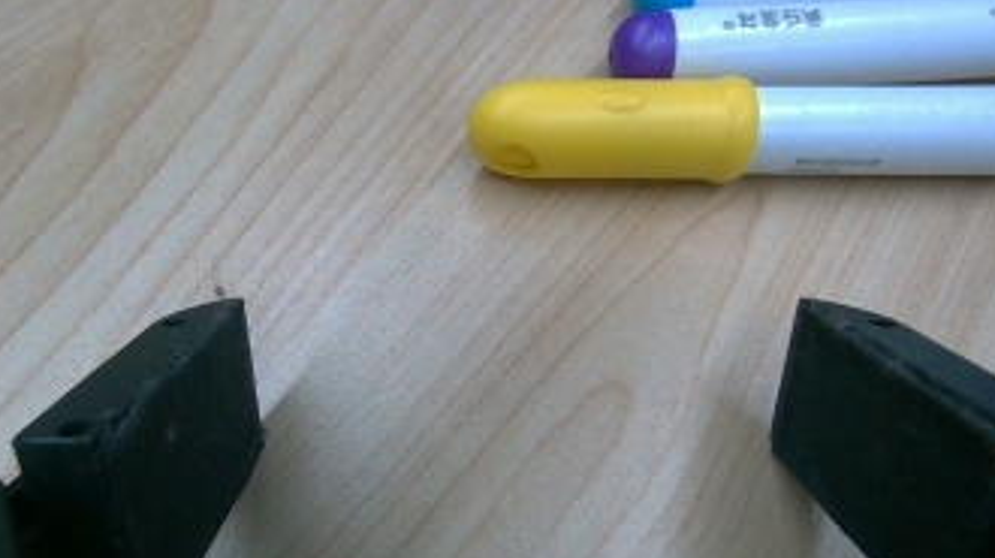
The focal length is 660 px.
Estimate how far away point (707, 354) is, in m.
0.10
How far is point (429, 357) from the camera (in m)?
0.10
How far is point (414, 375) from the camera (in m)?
0.10
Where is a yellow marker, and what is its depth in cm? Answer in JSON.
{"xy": [613, 131], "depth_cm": 10.6}
